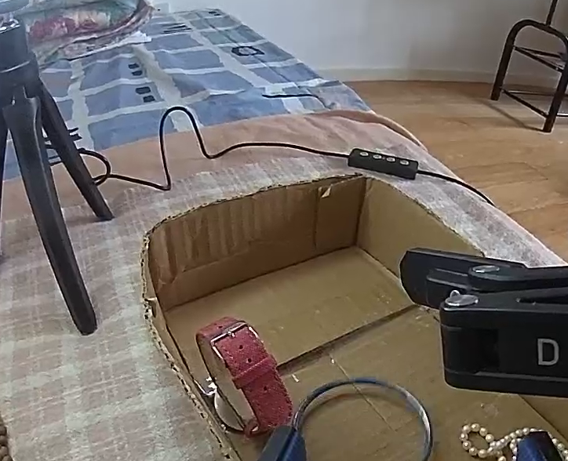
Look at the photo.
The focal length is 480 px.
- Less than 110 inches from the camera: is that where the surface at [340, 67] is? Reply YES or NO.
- YES
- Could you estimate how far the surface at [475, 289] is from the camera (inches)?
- It's roughly 4.6 inches from the lens.
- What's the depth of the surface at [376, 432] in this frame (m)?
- I'd estimate 0.228 metres.
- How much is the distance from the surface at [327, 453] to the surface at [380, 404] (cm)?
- I get 4.2 centimetres.
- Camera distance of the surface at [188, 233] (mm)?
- About 292 millimetres from the camera.
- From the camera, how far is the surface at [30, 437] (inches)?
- I'd say 9.0 inches.
